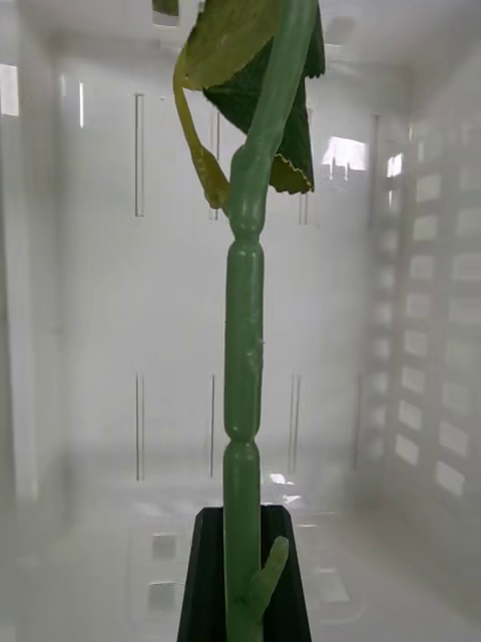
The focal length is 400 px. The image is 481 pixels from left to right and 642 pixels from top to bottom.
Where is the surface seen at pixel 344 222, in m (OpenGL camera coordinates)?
(0.074, 0.069, -0.269)

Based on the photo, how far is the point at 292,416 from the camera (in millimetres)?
281

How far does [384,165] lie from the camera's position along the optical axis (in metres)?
0.27

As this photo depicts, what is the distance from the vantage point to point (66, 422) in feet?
0.85

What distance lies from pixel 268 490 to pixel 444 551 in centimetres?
11.4

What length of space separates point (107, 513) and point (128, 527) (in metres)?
0.02

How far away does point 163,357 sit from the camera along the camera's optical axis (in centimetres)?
26.3

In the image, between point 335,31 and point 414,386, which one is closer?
point 335,31

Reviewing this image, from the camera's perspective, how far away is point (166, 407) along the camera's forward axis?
26.8 cm

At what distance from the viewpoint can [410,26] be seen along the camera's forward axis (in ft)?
0.70

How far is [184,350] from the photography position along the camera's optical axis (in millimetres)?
264

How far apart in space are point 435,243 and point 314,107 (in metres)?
0.12

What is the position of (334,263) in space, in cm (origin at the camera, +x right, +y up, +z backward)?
(6.8, 4.1, -27.2)

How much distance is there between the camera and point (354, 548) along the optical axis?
0.25m

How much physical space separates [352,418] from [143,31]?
283 millimetres
